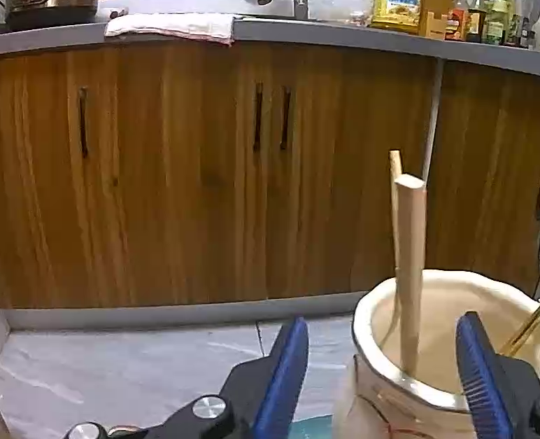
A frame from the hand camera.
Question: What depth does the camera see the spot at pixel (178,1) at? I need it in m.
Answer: The spot at pixel (178,1) sits about 1.299 m away.

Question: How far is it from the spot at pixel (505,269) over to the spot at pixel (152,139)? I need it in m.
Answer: Around 0.794 m, point to point.

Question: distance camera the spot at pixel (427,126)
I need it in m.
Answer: About 1.014 m from the camera.

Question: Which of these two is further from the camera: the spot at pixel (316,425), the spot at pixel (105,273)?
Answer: I'd go with the spot at pixel (105,273).

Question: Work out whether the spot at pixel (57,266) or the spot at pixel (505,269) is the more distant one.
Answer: The spot at pixel (57,266), by depth.

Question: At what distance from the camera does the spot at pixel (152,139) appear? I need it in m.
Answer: I'd estimate 0.935 m.

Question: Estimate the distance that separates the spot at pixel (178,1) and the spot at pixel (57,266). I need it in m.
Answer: Best guess: 0.902 m.

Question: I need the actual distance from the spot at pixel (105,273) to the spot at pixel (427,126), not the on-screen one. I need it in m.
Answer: Roughly 0.897 m in a straight line.

